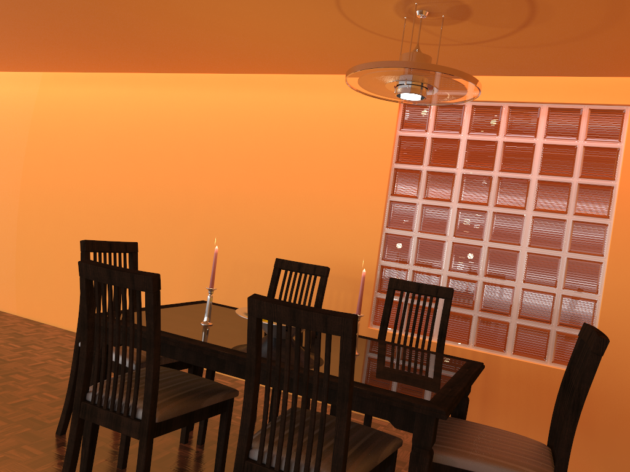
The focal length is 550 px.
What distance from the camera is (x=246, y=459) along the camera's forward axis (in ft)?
4.56

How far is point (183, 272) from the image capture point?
348 cm

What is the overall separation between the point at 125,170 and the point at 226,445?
94.8 inches

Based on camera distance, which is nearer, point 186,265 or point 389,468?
point 389,468

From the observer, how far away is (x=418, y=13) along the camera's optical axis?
175 centimetres

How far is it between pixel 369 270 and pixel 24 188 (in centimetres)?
281

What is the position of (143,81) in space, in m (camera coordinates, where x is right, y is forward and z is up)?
(-1.16, 3.67, 1.04)

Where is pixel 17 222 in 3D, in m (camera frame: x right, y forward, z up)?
(-2.26, 4.14, 0.10)

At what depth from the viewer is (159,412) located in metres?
1.55

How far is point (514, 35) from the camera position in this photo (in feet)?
6.07

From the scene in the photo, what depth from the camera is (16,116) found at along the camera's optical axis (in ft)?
13.8

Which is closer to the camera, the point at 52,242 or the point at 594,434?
the point at 594,434

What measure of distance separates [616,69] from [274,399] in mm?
1742

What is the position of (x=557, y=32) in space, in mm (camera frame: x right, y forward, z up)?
(788, 1772, 662)

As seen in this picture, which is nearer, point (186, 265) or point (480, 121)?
point (480, 121)

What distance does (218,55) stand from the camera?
2.57 metres

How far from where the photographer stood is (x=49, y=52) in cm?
295

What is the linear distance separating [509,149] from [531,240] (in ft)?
1.51

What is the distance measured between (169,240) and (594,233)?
2.45 meters

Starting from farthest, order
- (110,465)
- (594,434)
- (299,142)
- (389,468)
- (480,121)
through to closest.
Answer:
(299,142) > (480,121) > (594,434) > (110,465) > (389,468)

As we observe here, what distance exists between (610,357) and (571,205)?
2.33 ft

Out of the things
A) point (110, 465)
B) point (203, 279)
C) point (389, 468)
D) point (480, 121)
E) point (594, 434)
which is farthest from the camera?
point (203, 279)

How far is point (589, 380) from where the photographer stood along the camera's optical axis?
56.5 inches
